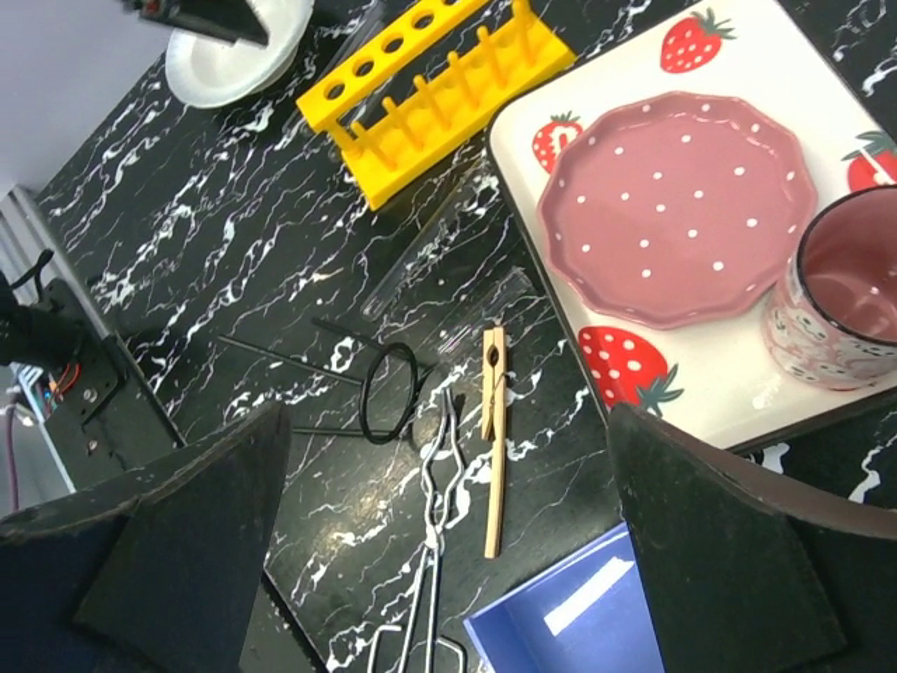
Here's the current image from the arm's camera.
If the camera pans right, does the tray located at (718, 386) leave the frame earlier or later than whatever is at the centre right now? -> Later.
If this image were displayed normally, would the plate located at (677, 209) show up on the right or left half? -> Right.
